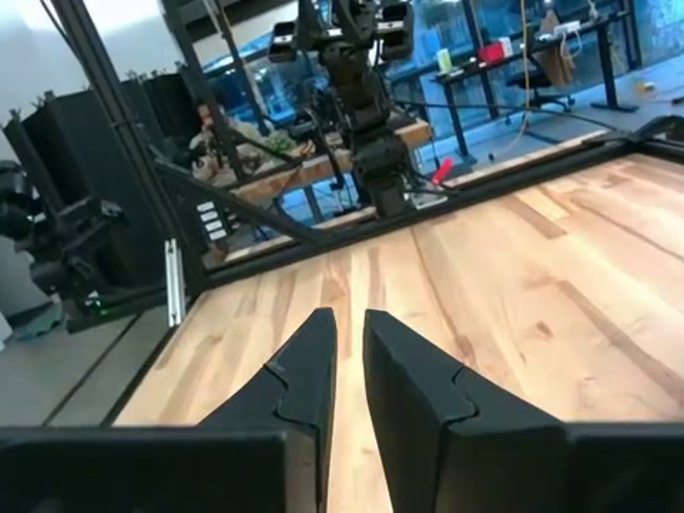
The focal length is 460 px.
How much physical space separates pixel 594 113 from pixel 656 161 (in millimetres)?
4020

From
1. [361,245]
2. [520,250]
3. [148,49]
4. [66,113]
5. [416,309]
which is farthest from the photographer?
[148,49]

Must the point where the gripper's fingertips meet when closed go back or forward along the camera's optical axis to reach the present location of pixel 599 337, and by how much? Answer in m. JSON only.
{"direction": "forward", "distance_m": 0.259}

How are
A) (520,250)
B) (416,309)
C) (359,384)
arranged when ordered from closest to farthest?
(359,384) → (416,309) → (520,250)

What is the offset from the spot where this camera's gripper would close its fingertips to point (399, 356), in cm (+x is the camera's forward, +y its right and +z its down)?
(-2.6, 0.6, 0.0)

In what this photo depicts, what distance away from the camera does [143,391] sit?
536 millimetres

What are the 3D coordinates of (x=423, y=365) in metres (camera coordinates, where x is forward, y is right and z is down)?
(0.079, 0.014, 0.018)

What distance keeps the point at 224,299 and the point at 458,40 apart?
160.15 inches

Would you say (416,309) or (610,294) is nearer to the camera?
(610,294)

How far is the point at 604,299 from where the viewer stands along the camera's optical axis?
408 millimetres

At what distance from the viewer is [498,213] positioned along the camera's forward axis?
679 millimetres

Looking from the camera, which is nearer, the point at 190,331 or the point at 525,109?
the point at 190,331

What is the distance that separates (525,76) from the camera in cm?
413.5

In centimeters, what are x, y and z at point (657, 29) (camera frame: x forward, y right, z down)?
(399.9, 262.9, -189.9)

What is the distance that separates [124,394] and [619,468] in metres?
0.601

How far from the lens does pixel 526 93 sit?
13.718 ft

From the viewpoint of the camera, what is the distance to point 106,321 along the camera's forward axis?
821 millimetres

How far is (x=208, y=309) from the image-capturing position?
720 millimetres

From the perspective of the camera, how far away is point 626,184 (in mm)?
617

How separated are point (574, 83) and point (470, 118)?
915 mm

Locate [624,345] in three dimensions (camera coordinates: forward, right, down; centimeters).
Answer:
(35.2, 20.7, 6.5)

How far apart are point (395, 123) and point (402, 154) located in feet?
0.158

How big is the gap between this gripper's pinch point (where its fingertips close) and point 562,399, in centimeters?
27.1

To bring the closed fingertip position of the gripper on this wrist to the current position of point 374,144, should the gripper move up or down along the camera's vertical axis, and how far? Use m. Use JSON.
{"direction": "up", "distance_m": 0.188}

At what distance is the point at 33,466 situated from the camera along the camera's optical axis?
0.034 m

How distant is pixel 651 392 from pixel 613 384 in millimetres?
22
